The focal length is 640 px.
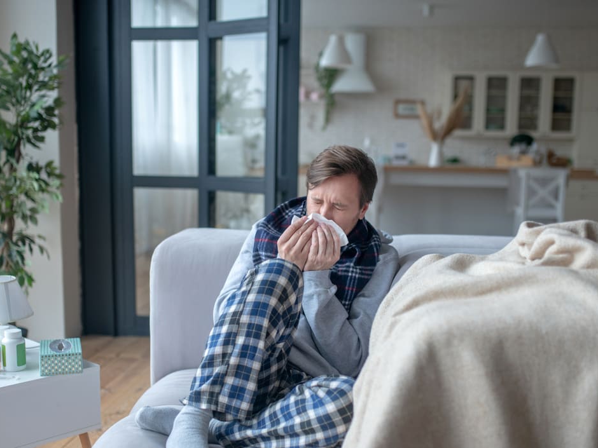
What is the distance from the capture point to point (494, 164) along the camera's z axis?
6317 mm

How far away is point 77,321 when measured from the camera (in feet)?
11.5

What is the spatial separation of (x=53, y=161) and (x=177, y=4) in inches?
39.9

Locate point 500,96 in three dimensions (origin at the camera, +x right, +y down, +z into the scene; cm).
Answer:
(237, -151, 767)

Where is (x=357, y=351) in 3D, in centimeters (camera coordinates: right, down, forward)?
(14, 32, 161)

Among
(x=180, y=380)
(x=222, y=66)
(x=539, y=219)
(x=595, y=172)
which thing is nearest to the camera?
(x=180, y=380)

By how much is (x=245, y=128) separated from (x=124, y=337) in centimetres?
134

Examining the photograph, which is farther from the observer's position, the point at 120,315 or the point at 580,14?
the point at 580,14

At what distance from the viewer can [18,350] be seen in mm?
1842

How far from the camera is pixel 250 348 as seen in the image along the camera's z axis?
145cm

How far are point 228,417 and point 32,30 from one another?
2491 mm

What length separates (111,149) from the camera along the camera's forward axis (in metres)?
3.41

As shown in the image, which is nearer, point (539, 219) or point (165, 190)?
point (165, 190)

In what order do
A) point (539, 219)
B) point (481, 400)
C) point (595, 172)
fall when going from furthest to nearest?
point (595, 172)
point (539, 219)
point (481, 400)

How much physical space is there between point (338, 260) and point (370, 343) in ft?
1.28

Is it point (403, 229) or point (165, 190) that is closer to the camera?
point (165, 190)

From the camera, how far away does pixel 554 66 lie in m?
6.94

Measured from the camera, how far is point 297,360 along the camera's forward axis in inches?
63.1

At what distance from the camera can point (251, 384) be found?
144cm

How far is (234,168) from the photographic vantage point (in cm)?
333

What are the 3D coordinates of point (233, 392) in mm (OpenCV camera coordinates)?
(-148, 378, 1442)

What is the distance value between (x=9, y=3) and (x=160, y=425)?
2528 mm

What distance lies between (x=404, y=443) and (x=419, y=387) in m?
0.10
